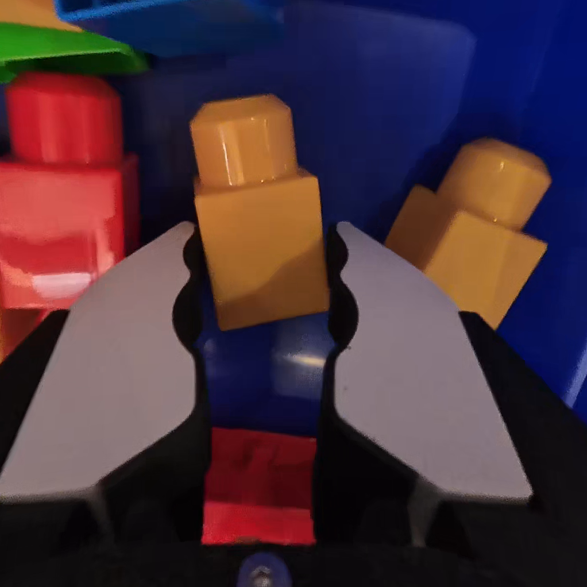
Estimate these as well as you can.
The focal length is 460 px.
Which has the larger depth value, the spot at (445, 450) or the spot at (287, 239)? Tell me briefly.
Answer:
Farther: the spot at (287, 239)
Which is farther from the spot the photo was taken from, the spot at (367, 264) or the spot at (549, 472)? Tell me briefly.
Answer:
The spot at (367, 264).
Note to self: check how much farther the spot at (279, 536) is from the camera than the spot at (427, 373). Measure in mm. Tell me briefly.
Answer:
by 87 millimeters
